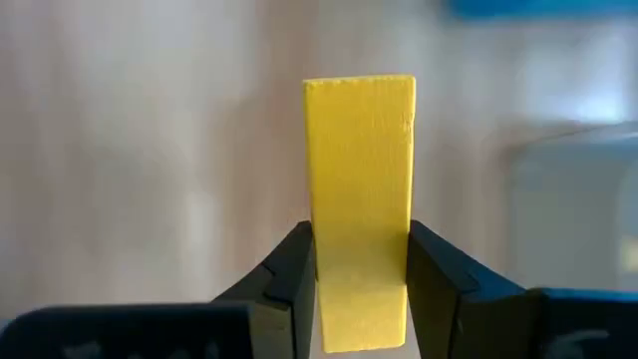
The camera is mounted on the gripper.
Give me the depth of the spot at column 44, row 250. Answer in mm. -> roughly 147 mm
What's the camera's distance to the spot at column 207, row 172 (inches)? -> roughly 6.4 in
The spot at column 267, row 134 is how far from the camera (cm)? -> roughly 16.7 cm
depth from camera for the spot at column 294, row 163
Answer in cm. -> roughly 17.3 cm
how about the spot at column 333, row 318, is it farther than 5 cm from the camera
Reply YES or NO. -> YES
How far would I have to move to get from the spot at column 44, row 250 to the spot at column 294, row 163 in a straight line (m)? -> roughly 0.123 m
